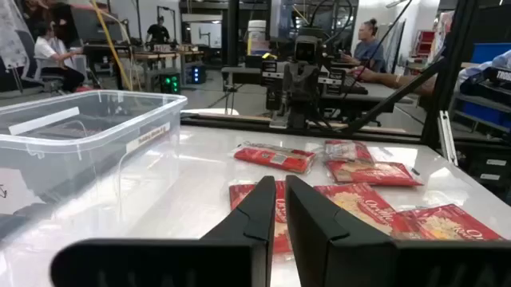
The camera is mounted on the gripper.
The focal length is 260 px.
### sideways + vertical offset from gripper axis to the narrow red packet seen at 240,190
left: 3.9 centimeters, down: 16.1 centimeters

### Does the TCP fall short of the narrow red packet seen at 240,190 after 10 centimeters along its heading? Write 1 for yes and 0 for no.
1

